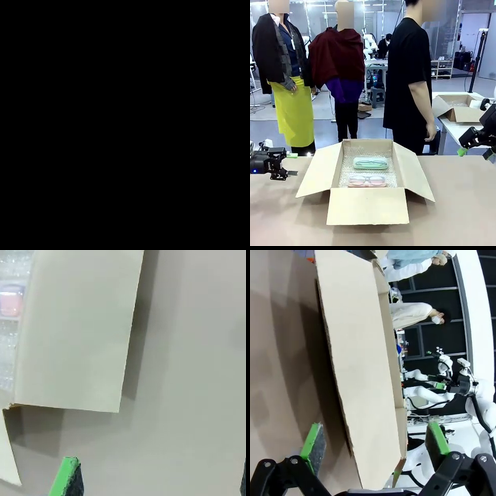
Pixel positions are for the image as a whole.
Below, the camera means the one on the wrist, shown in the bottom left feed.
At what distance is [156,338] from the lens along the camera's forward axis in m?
0.393

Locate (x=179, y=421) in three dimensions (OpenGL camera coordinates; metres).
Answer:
(0.074, -0.065, -0.374)

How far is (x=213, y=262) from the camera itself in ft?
1.147

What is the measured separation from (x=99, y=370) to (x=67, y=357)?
0.038 m

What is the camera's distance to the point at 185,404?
37.0cm

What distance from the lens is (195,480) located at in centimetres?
36.0

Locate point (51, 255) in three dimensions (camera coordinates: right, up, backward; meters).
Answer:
(-0.083, 0.131, -0.300)

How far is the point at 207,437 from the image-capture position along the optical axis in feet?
1.158

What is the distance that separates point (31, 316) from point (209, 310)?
216 mm

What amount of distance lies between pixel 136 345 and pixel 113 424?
4.80 inches

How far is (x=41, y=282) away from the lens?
0.302 metres

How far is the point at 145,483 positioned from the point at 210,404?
154mm

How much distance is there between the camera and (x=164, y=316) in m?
0.387

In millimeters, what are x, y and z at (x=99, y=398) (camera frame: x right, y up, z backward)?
(-27, -28, -323)

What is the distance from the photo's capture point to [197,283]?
0.362 metres

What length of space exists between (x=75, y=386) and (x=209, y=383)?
0.543 ft

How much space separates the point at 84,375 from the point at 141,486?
198mm

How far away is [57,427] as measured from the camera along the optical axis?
47.5cm
